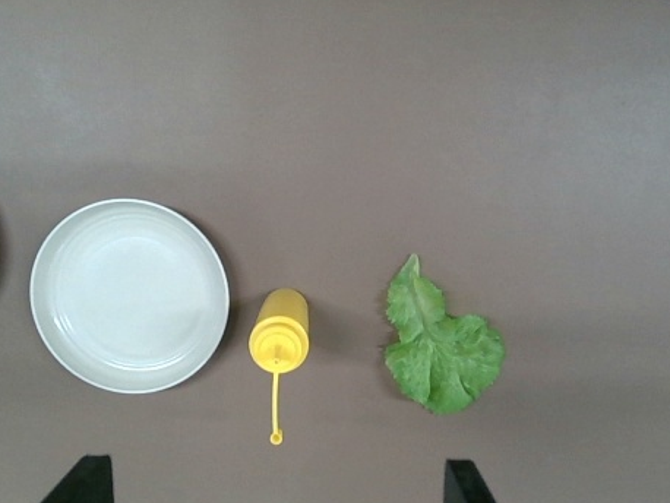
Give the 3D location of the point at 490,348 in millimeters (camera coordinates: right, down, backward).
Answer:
(162, 102, -591)

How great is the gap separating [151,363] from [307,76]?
13.11 inches

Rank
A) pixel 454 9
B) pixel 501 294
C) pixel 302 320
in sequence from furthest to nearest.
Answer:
1. pixel 501 294
2. pixel 454 9
3. pixel 302 320

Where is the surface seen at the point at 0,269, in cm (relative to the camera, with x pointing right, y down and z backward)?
(-34.7, 1.9, -57.5)

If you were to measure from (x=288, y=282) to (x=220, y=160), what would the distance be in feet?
0.468

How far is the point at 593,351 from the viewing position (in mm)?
606

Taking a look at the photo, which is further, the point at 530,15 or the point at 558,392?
the point at 558,392

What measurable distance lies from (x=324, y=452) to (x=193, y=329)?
0.195 metres

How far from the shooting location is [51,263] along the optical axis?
0.559 metres

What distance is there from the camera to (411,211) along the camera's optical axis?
582mm

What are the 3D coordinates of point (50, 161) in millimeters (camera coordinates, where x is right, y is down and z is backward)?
(-287, -91, -563)

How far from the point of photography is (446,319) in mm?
577

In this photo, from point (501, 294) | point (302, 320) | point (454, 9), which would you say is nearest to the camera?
point (302, 320)

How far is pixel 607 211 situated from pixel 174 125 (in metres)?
0.449

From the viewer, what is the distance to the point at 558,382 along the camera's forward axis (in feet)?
1.999

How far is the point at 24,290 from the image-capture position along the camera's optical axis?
57.8 cm

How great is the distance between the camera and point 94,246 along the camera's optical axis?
568mm

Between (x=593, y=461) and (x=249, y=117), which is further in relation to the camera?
(x=593, y=461)

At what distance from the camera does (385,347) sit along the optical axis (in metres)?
0.599

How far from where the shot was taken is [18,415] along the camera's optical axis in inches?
23.38

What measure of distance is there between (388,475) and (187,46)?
0.496 metres

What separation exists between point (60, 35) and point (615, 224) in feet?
1.929

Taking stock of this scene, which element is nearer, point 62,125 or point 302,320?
point 302,320
